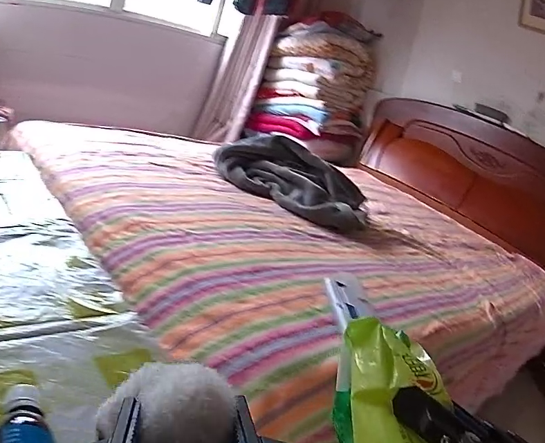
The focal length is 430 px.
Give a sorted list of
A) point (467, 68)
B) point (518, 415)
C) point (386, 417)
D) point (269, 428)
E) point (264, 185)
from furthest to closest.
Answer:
point (467, 68) → point (518, 415) → point (264, 185) → point (269, 428) → point (386, 417)

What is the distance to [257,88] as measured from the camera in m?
2.94

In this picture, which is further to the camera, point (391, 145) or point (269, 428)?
point (391, 145)

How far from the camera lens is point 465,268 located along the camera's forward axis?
1.20 metres

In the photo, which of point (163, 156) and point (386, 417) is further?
point (163, 156)

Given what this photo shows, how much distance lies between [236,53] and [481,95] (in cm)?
165.6

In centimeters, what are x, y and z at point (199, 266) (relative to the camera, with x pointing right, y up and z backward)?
(-9.8, -6.1, -56.6)

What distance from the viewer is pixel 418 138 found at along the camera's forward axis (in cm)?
249.9

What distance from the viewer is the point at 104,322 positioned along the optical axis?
0.39m

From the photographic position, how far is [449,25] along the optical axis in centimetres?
236.2

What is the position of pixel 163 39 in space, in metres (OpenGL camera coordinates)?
(-0.679, 1.285, -2.685)

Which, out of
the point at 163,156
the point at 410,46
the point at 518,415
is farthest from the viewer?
the point at 410,46

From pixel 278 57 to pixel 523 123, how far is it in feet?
5.54

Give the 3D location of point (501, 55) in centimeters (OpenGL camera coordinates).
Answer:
(138.8, 102.4, -213.0)

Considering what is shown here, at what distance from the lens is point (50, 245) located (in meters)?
0.51

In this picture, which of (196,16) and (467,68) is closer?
(467,68)

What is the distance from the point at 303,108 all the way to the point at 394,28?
912 millimetres

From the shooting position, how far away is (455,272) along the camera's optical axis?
3.664 ft

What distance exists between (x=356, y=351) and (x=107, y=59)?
2753 millimetres

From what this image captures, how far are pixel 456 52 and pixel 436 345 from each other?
2312 millimetres

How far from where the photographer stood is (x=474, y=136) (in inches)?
88.11

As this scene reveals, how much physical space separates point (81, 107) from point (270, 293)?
2.44m

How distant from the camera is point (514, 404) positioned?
4.936 feet
